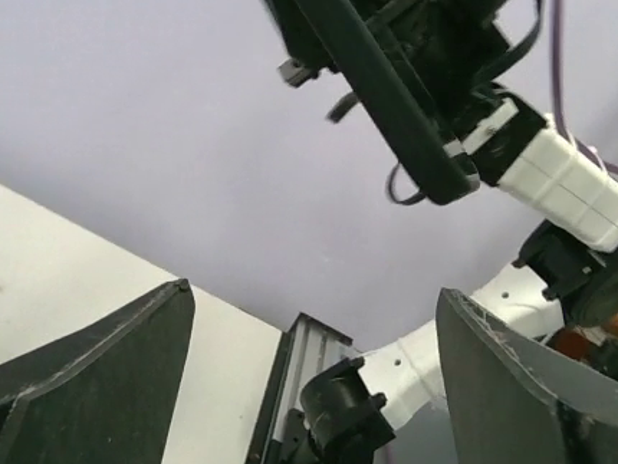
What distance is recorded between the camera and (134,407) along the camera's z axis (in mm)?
112

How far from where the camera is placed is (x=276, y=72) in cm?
73.8

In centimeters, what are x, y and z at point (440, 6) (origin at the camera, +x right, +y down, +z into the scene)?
(7.1, -12.2, 30.2)

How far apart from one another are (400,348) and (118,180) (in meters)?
0.489

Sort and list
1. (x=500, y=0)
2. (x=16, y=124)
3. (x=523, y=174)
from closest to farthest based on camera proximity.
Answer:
1. (x=500, y=0)
2. (x=523, y=174)
3. (x=16, y=124)

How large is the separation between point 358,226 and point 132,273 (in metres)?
0.314

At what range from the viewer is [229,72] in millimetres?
744

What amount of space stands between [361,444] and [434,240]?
0.377m

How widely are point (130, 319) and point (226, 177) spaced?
27.21 inches

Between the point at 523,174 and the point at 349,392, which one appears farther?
the point at 349,392

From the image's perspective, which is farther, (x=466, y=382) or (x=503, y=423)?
(x=466, y=382)

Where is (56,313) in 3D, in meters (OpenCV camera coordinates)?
(-0.275, 0.090, 0.625)

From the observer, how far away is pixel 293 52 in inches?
8.86

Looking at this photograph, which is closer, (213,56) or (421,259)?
(213,56)

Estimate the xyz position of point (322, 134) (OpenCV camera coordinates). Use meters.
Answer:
(0.019, -0.132, 0.764)

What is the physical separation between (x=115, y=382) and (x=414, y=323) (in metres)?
0.795

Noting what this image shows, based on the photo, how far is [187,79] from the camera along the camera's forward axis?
75.1cm

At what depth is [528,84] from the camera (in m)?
0.756

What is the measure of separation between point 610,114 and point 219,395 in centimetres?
63.5

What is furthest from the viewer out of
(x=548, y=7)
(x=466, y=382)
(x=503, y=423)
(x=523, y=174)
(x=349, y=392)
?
(x=548, y=7)

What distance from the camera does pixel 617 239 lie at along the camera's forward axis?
0.469m

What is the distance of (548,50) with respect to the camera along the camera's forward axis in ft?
2.423

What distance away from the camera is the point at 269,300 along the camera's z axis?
33.94 inches
